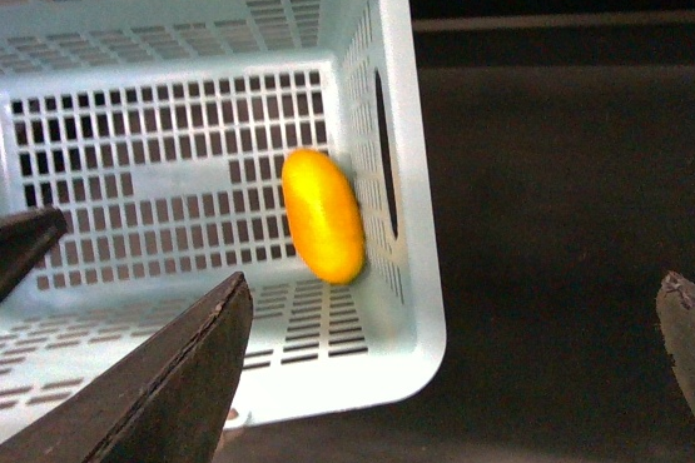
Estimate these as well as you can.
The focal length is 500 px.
Question: What is the depth gap between the gripper fingertips and the basket at pixel <168, 66>, along the approach direction only, in inches? No need to be exact. Format: JSON
Answer: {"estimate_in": 14}

Question: Lateral offset direction of the basket at pixel <168, 66> relative to the TCP: left or right? Format: JSON
Answer: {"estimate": "left"}

